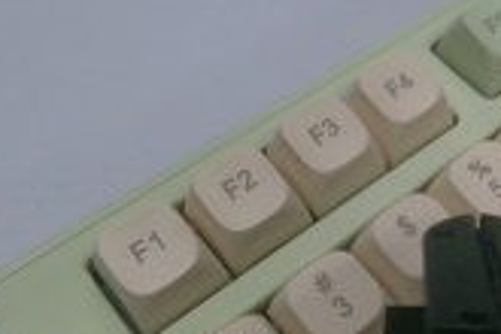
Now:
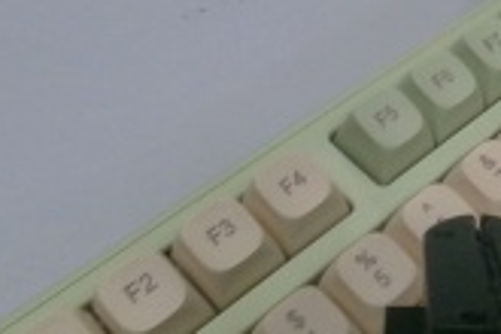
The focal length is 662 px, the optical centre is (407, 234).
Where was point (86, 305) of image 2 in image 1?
[179, 203]
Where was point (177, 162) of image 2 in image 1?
[256, 81]
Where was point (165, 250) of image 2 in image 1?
[263, 149]
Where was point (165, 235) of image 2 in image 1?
[264, 133]
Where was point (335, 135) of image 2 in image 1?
[437, 45]
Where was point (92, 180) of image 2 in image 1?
[167, 96]
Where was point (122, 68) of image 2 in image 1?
out of view
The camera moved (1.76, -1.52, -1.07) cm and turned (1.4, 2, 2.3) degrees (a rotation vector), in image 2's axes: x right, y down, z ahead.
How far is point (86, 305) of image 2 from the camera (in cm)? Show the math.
Match in image 1: (179, 203)
Lens distortion: small
Without the rotation = (179, 203) rotated by (-1.4, -2, -2.3) degrees = (152, 229)
Disparity in y = 229 - 305 = -76 px
Pixels from centre = 229 - 234 = -5 px
Depth = (focal length * move down - pixels from centre * move ahead) / disparity = (662 * (-1.52) - (-5) * (-1.07)) / (-76) = (-1006.24 - 5.35) / (-76) = -1011.59 / (-76) = 13.3 cm
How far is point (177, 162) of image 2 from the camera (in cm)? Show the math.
Match in image 1: (256, 81)
Lens distortion: small
Without the rotation = (256, 81) rotated by (-1.4, -2, -2.3) degrees = (227, 103)
Disparity in y = 103 - 162 = -59 px
Pixels from centre = 103 - 234 = -131 px
Depth = (focal length * move down - pixels from centre * move ahead) / disparity = (662 * (-1.52) - (-131) * (-1.07)) / (-59) = (-1006.24 - 140.17) / (-59) = -1146.41 / (-59) = 19.4 cm
